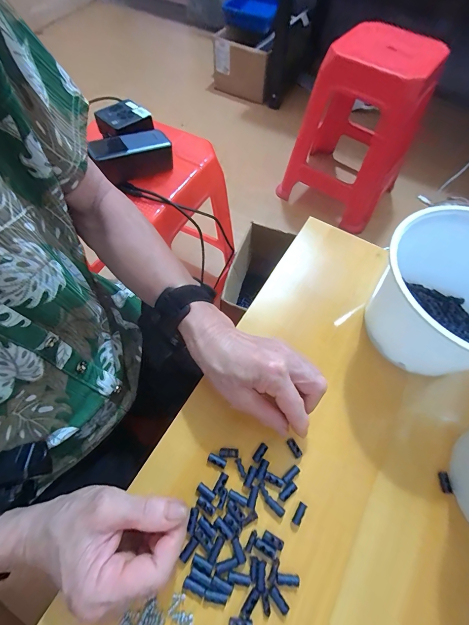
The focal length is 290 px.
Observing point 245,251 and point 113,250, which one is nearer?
point 113,250

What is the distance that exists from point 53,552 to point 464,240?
458 millimetres

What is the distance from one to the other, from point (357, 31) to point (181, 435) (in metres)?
1.15

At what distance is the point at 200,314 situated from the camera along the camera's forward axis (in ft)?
0.94

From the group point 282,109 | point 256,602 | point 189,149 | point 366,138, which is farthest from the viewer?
point 282,109

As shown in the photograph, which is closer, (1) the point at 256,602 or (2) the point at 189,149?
(1) the point at 256,602

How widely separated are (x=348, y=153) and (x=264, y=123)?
0.48 meters

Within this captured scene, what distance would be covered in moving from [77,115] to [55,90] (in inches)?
0.91

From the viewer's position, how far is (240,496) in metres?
0.27

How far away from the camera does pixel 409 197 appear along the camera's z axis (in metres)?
1.35

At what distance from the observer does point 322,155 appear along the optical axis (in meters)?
1.33

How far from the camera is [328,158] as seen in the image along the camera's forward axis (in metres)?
1.32

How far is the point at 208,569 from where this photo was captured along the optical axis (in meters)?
0.24

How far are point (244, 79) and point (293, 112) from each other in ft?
0.96

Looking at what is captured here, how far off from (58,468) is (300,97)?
177.7 cm

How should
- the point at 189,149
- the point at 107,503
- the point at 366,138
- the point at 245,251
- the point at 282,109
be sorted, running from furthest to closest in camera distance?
the point at 282,109, the point at 366,138, the point at 245,251, the point at 189,149, the point at 107,503

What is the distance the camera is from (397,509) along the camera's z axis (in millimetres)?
277

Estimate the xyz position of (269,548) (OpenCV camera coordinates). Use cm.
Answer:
(3.0, 20.1, 25.1)

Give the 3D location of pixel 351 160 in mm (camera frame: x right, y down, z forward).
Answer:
(500, -650, 1259)

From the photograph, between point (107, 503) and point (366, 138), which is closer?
point (107, 503)

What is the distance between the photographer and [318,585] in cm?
24.8

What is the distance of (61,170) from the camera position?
25.3 cm

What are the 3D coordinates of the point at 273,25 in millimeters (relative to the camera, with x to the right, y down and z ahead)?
(182, -1330, 1363)
